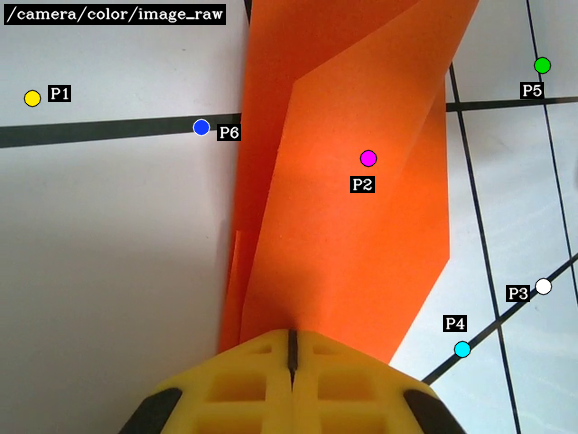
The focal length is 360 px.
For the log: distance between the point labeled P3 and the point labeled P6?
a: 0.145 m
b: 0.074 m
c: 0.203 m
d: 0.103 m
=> c
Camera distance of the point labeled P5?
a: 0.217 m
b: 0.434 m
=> a
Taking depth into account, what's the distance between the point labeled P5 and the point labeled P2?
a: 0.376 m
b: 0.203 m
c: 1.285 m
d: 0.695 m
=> b
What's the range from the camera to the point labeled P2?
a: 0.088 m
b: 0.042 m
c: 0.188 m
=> a
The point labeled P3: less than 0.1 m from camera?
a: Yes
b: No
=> b
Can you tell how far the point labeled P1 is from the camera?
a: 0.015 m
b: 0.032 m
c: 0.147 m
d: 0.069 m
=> d
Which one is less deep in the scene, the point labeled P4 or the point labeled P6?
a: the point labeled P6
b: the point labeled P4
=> a
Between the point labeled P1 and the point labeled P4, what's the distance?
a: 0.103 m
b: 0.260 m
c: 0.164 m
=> c
